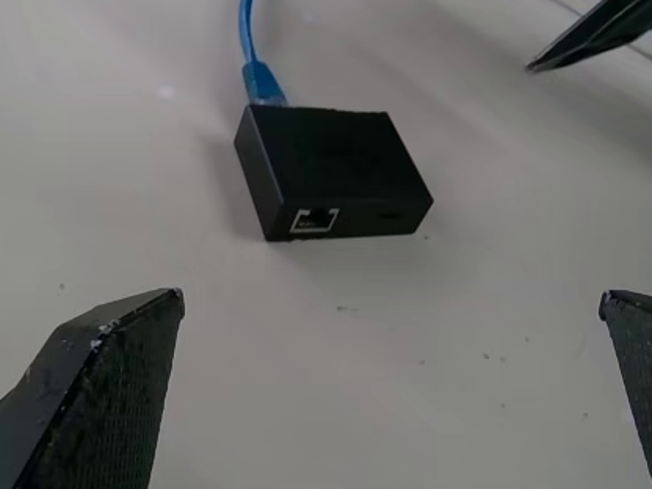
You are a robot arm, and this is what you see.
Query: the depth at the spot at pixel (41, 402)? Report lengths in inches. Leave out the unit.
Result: 2.5
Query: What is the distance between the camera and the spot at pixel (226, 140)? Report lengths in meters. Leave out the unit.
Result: 0.214
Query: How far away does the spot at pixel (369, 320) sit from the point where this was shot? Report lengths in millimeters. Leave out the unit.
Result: 181
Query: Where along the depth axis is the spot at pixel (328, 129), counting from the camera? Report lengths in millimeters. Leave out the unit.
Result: 201
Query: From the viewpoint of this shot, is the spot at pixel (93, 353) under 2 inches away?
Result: no
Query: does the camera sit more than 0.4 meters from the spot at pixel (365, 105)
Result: no
